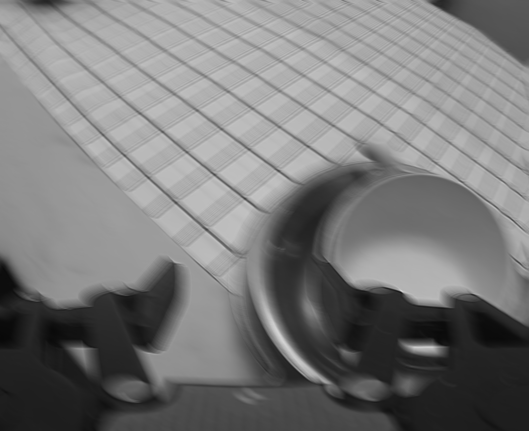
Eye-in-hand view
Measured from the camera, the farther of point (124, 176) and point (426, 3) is point (426, 3).
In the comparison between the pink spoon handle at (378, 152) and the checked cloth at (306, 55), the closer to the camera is the pink spoon handle.
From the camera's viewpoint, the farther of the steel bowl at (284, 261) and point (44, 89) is point (44, 89).
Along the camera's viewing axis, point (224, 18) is 21 inches out.
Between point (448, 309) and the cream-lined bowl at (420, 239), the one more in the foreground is point (448, 309).
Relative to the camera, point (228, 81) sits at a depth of 17 inches.
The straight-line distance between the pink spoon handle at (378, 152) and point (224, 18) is 15 inches.
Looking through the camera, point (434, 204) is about 9 inches away.
